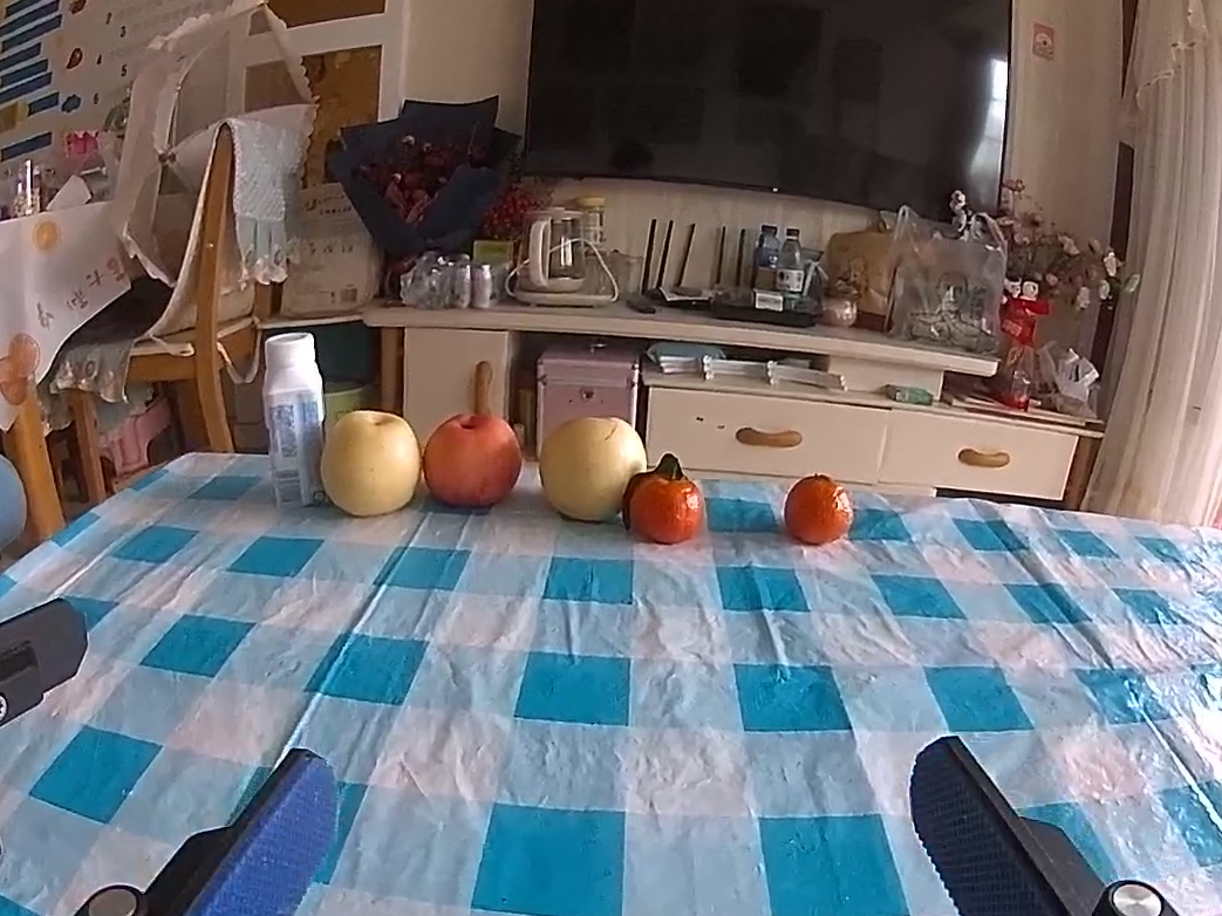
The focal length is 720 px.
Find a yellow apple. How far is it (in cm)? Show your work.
Pixel: (369, 455)
Endpoints: (370, 411), (370, 515)
Size in the image = 515 − 411 = 104 px
Physical size ≈ 7.7 cm
Depth = focal length × physical size / size in the image = 720 × 7.7 / 104 = 53.3 cm
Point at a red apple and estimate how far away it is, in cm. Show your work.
Pixel: (472, 455)
Endpoints: (423, 460), (521, 460)
Size in the image = 521 − 423 = 98 px
Physical size ≈ 7.5 cm
Depth = focal length × physical size / size in the image = 720 × 7.5 / 98 = 55.1 cm
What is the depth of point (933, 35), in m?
1.328
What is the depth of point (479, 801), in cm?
28.1
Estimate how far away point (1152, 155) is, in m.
1.216
